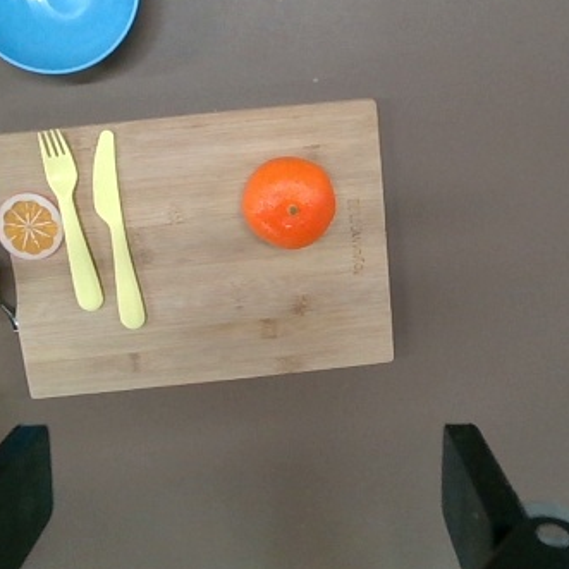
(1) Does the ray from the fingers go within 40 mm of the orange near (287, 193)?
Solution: Yes.
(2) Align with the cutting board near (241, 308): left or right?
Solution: I'd say left.
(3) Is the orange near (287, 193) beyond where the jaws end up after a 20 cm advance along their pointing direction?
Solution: Yes.
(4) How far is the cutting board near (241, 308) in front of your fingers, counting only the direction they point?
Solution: About 42.0 cm.
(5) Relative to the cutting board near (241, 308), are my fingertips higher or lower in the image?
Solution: The fingertips are lower in the image.
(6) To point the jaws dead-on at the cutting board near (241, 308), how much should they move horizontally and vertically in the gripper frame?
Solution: It's 3.4 cm left and 8.2 cm down in the gripper's frame.
